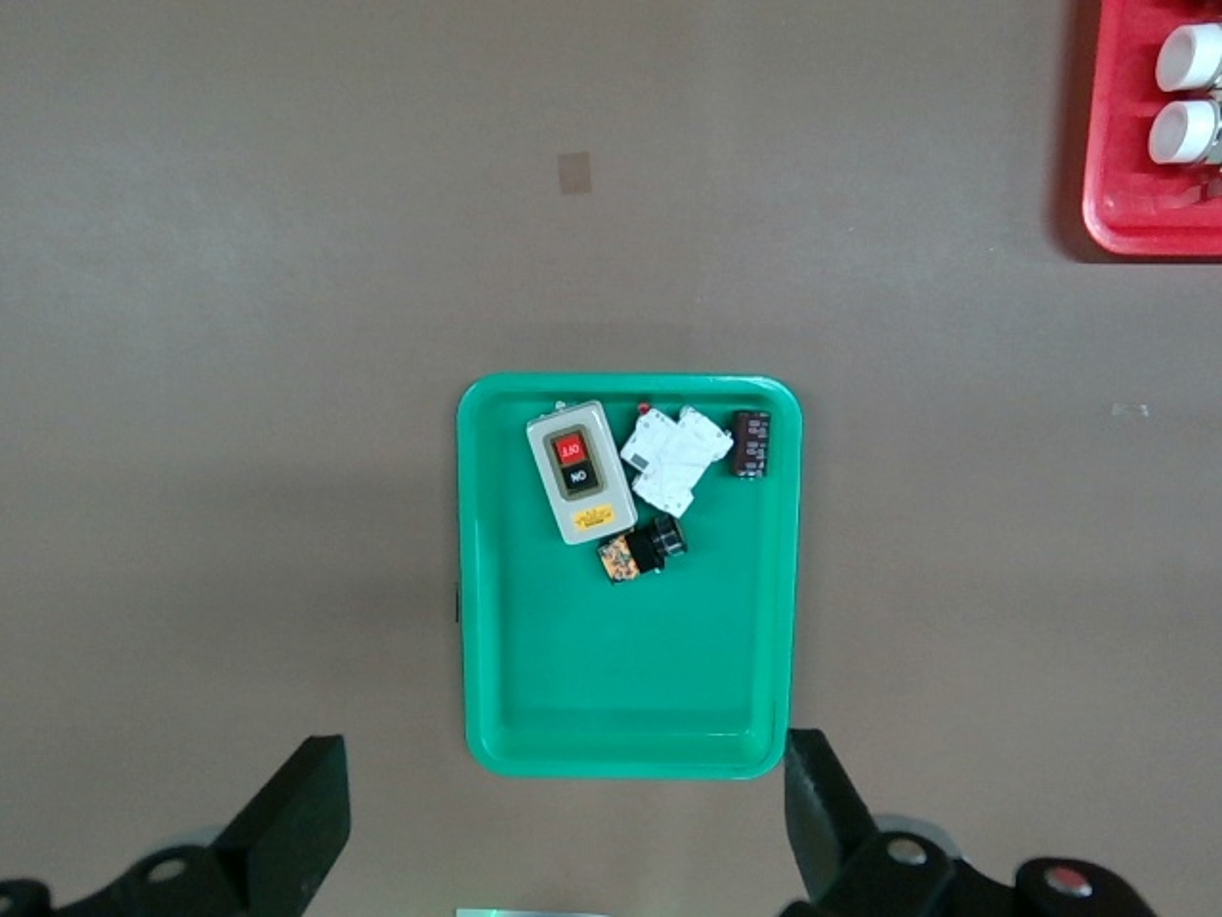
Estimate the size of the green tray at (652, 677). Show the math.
True span ≈ 32.8 cm
Edge pixels: (629, 375), (629, 776)
Span in the image = 776 - 375 = 401 px
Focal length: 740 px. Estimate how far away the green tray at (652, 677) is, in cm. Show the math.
Distance = focal length × true span / span in the image = 740 × 32.8 / 401 = 60.5 cm
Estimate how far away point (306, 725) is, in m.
0.64
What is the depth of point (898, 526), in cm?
59.7
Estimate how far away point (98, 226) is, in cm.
56.8
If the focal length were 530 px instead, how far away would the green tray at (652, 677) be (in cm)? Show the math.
Distance = focal length × true span / span in the image = 530 × 32.8 / 401 = 43.4 cm
